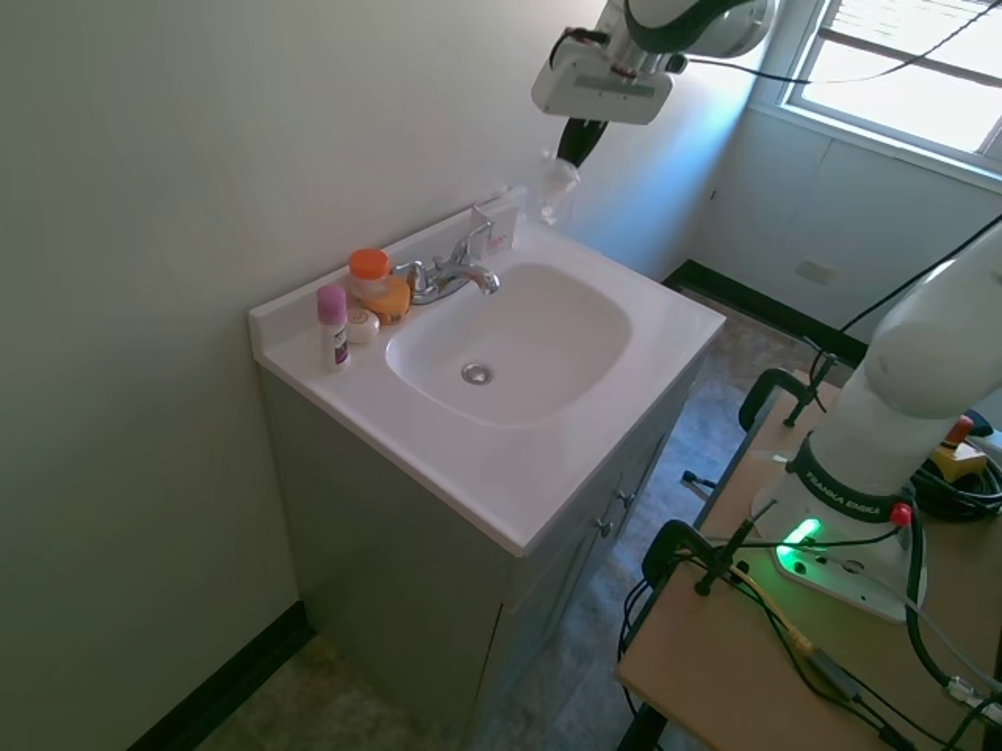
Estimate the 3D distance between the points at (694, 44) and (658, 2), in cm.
5.8
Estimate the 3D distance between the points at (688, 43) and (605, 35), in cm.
15.8
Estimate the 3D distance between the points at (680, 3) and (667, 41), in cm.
3.4
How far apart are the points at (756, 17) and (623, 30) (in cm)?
14.7
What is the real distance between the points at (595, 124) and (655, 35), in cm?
22.6
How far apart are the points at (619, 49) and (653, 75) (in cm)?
7.7
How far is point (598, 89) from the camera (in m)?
0.775
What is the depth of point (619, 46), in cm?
72.7
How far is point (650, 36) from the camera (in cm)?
61.0
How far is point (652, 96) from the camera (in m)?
0.825
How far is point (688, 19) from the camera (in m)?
0.582
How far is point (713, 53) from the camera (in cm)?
66.4
